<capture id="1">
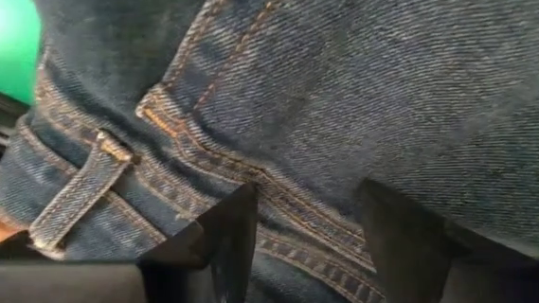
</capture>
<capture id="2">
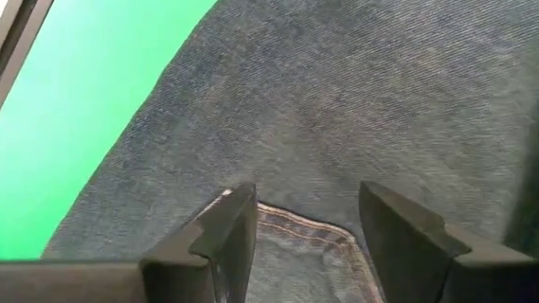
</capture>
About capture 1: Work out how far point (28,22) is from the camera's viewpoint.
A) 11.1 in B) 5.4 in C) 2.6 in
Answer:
B)
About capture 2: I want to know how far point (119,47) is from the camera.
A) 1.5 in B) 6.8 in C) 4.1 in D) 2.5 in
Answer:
B)
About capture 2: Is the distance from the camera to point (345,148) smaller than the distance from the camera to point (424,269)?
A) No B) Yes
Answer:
A)
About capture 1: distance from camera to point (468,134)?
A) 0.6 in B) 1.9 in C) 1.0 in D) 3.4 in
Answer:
D)
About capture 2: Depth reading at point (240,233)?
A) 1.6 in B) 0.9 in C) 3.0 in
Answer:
C)
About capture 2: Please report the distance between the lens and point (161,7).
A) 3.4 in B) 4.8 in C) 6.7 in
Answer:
C)
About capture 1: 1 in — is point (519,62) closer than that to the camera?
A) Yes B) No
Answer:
B)
